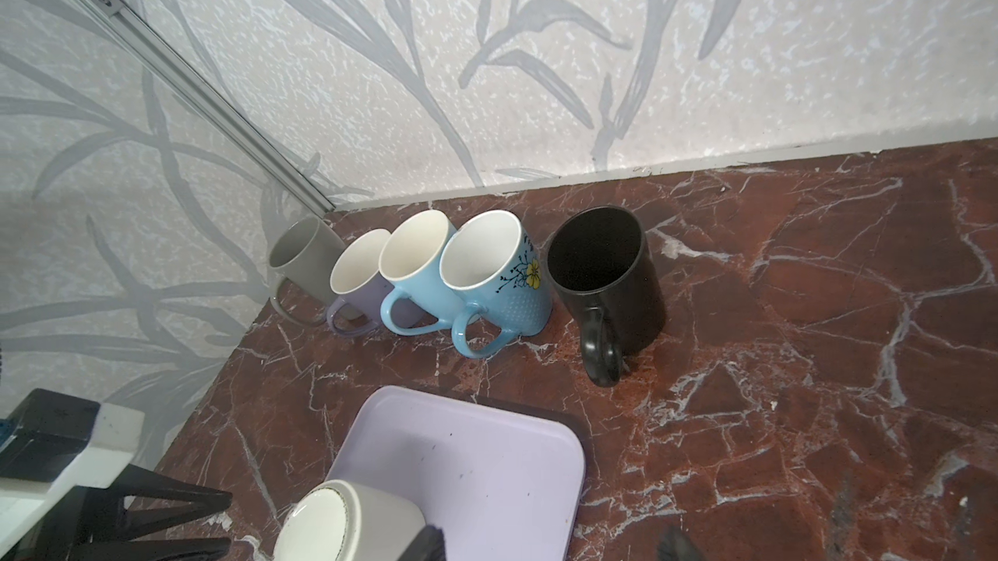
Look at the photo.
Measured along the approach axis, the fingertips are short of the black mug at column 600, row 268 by 26.6 cm.
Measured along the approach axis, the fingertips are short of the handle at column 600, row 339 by 18.5 cm.
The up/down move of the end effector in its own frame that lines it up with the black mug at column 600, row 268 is 3.2 cm down.
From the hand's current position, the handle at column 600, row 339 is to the right.
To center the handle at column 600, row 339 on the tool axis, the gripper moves 4.3 cm right and 5.2 cm down.
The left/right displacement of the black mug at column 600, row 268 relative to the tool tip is 5.3 cm right.
